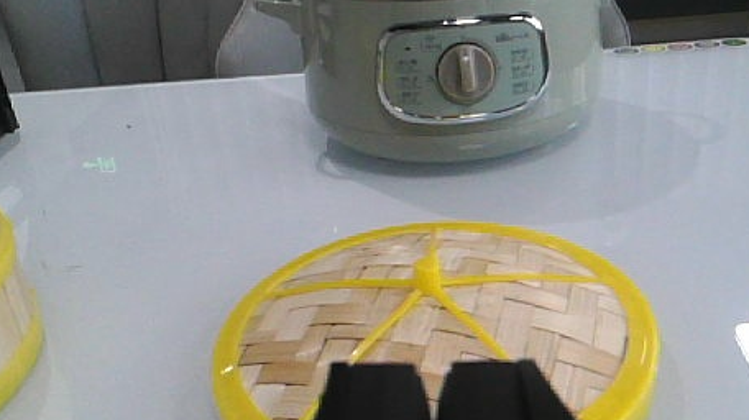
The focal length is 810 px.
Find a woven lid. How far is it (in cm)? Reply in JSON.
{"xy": [427, 296], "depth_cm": 39.7}
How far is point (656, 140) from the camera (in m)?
0.649
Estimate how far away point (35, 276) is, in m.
0.525
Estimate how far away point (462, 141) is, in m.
0.588
